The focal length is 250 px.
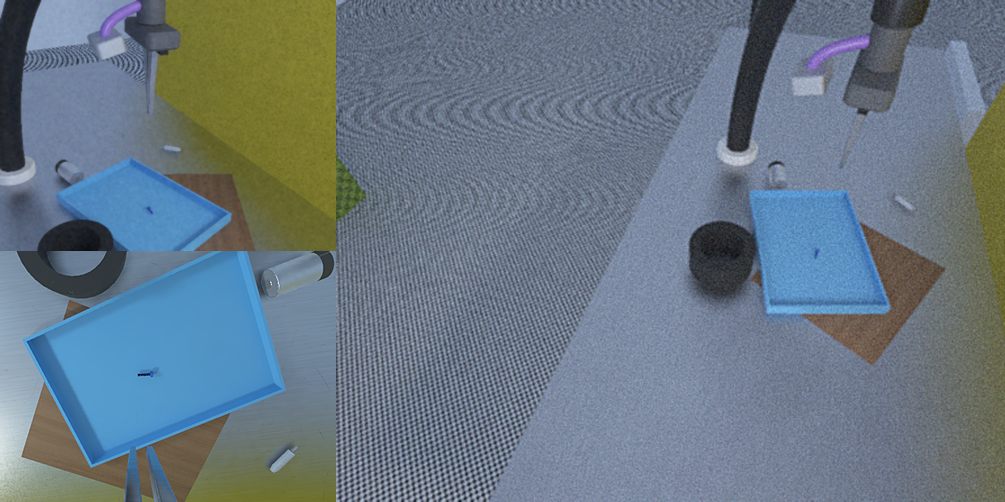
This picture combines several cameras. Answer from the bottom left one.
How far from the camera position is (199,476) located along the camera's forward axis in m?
0.39

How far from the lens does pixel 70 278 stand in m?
0.25

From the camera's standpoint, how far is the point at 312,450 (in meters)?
0.41

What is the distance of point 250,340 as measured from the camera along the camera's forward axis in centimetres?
34.8

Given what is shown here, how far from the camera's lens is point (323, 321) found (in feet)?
1.19

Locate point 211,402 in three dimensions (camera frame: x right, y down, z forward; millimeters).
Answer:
(55, 36, 358)

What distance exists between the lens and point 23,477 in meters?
0.33

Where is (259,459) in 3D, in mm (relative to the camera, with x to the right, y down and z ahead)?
(129, 123, 396)

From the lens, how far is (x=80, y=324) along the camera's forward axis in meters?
0.30

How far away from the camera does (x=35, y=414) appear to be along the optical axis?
31.7 centimetres

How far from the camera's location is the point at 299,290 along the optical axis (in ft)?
1.14
